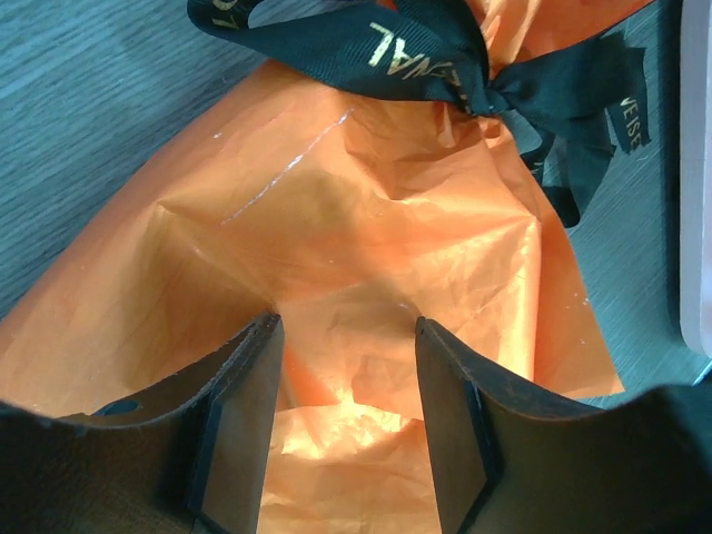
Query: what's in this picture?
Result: A crinkled orange wrapper tied with a dark lettered ribbon, seen between two dark gripper fingers on a grey-blue wood-grain surface.
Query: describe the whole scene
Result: A shiny, creased orange wrapper lies on a grey-blue surface with a wood-like grain, gathered near the top by a dark ribbon with printed letters. Two dark gripper fingers reach in from the bottom, and the edge of a pale object shows at the right.
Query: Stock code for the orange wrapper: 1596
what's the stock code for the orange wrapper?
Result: The orange wrapper's stock code is 1596.
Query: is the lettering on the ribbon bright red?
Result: No, the lettering is pale gold.
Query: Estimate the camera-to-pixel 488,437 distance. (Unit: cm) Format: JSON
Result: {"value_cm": 7.0}
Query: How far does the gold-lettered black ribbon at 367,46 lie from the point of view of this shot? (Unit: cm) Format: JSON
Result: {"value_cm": 12.6}
